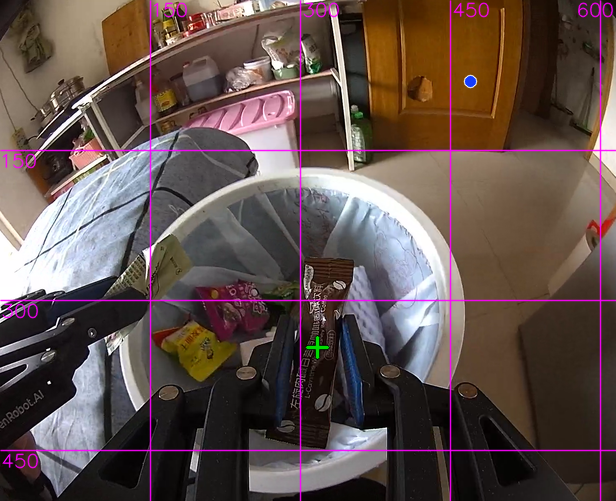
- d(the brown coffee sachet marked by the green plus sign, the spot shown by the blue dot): 1274 mm.
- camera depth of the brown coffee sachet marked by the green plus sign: 105 mm.
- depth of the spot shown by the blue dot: 791 mm.
